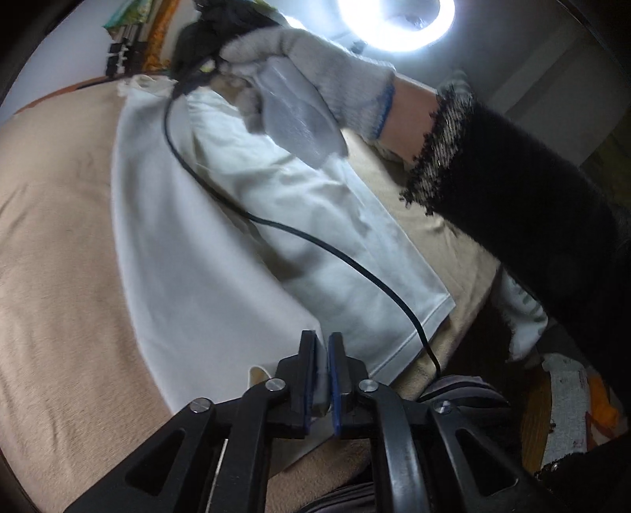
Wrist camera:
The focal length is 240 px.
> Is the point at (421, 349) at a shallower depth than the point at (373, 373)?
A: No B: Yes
A
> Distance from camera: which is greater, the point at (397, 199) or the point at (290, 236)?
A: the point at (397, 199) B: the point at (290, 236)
A
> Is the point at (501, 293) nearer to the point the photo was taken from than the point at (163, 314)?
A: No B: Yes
A
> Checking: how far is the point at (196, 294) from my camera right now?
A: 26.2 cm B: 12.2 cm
B
